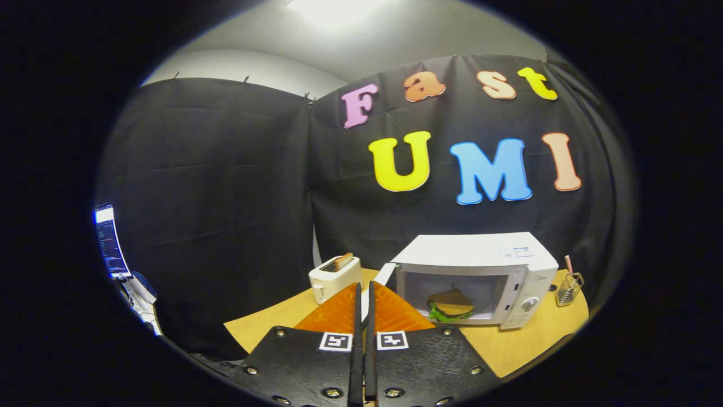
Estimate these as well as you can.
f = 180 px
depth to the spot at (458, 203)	73 centimeters
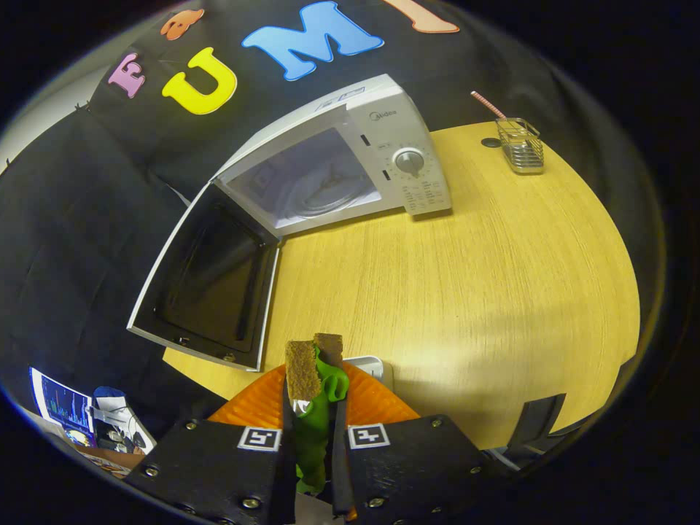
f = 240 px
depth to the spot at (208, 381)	39 centimeters
